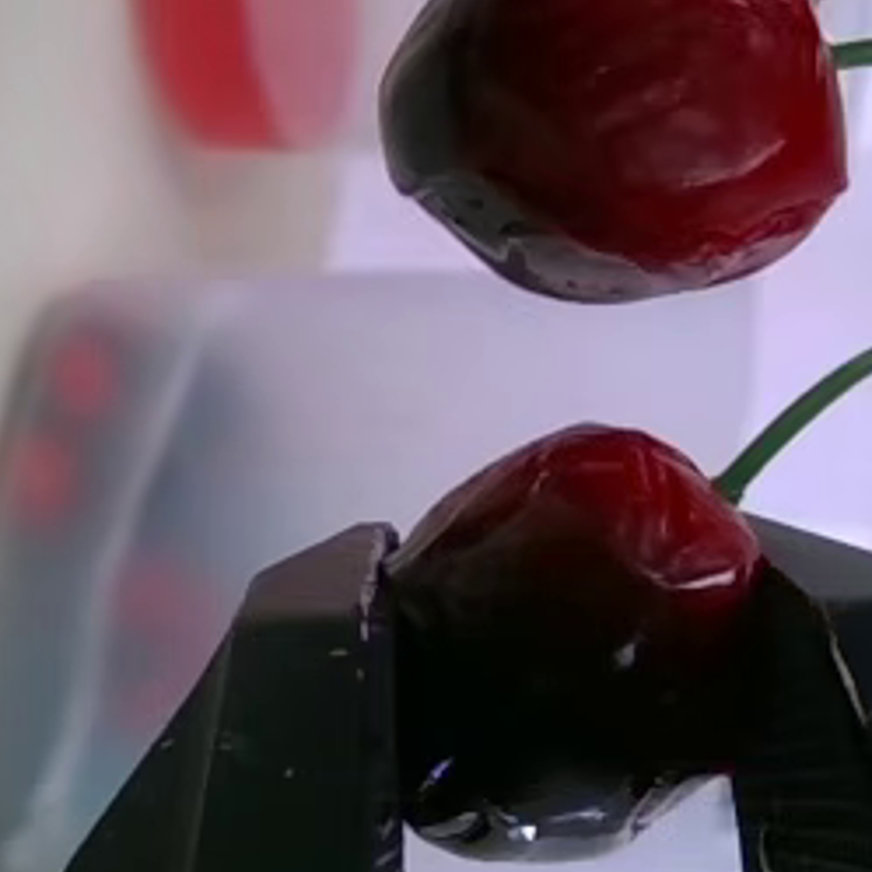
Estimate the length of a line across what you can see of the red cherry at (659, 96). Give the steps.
Actual size ≈ 3.0 cm
Endpoints: (393, 181), (823, 45)
Size in the image = √((823 - 393)² + (181 - 45)²) = 451 px
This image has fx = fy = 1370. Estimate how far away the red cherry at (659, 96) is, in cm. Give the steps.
Distance from the camera = focal length · actual size / size in the image = 1370 · 3.0 / 451 = 9.1 cm
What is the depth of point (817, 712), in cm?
7.6
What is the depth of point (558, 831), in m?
0.091
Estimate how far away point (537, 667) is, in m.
0.086
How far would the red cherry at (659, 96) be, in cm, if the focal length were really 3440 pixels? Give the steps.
Distance from the camera = focal length · actual size / size in the image = 3440 · 3.0 / 451 = 22.9 cm
